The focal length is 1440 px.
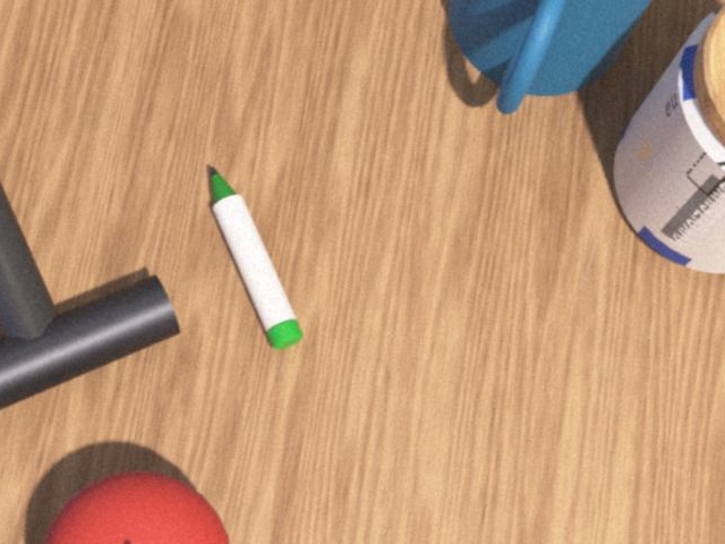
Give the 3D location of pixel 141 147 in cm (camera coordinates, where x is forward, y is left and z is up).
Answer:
(62.9, 9.7, 5.5)

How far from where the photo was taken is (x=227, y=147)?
634 millimetres

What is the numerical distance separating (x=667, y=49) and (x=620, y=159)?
73 mm

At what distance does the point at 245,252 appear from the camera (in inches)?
23.84

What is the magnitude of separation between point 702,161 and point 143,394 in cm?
24.4

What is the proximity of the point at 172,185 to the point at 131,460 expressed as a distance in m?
0.12

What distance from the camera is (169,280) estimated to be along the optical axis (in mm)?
612

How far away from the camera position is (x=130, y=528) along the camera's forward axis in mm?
512

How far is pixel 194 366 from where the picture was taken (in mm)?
601

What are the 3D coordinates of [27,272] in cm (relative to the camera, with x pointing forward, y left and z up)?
(58.1, 13.6, 0.0)

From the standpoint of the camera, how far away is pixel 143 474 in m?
0.54

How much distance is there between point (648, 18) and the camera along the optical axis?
68.0 centimetres

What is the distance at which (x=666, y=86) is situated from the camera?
57.9cm

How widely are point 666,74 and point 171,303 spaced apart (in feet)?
0.74

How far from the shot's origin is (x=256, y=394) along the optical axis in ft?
1.97

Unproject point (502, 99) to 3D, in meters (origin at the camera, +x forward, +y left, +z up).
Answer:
(0.596, -0.058, 0.071)

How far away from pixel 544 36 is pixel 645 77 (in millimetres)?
120

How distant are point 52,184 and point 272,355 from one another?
0.12 m
